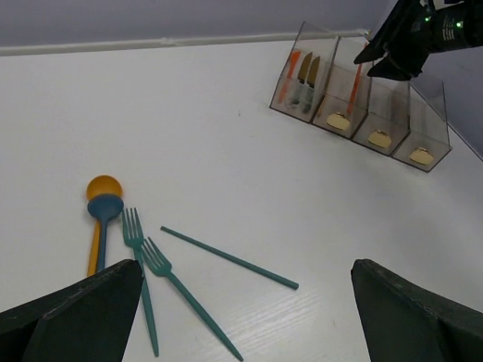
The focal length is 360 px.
Reading the picture downward from its upper edge, which comes last, the orange spoon near (104, 184) or the teal fork near (157, 263)?

The teal fork

If the robot must leave behind whichever item appears nearer the bottom of the photo, which of the dark blue spoon near (104, 207) or the teal fork near (157, 263) does it take?

The dark blue spoon

Does a rightward nudge carry the dark blue spoon near (104, 207) toward the centre or away from the centre of the image?

Toward the centre

For an arm entering from the left edge of the camera's view, which of the teal chopstick near (216, 252) or the dark blue spoon near (104, 207) is first in line?

The dark blue spoon

From the camera's view, is the claim 'the teal chopstick near (216, 252) is not left of the orange spoon near (104, 184)' mistaken?

No

